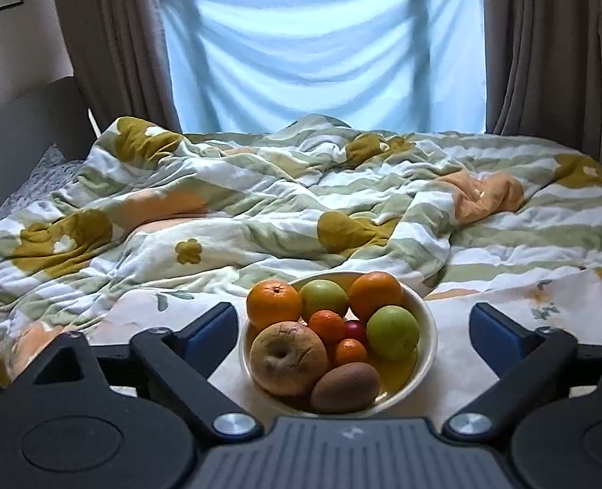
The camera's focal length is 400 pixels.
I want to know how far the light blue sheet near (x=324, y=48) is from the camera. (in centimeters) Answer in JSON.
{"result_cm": 141.7}
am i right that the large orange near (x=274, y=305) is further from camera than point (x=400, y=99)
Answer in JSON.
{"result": false}
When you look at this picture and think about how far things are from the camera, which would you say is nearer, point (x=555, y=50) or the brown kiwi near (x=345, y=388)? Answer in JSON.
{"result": "brown kiwi near (x=345, y=388)"}
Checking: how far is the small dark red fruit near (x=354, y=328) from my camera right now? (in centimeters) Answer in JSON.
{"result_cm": 39.6}
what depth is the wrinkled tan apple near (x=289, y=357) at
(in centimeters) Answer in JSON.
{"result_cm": 33.9}
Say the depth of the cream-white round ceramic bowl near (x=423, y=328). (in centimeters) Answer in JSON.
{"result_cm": 38.9}
